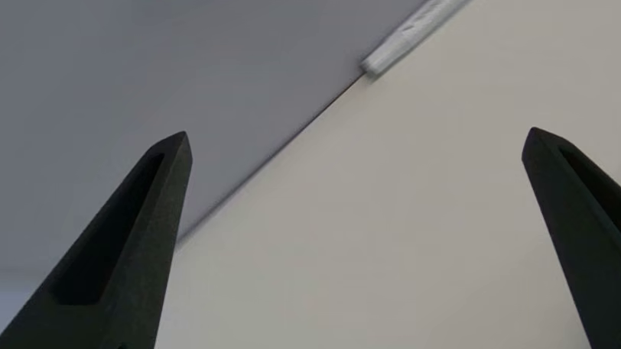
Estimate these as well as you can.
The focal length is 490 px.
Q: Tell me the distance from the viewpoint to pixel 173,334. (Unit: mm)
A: 474
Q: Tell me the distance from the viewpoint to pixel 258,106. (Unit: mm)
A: 382
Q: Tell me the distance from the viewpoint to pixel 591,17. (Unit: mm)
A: 309
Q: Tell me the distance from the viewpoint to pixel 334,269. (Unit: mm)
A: 383
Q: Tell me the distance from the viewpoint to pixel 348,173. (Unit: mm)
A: 395
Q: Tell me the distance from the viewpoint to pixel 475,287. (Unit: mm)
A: 315
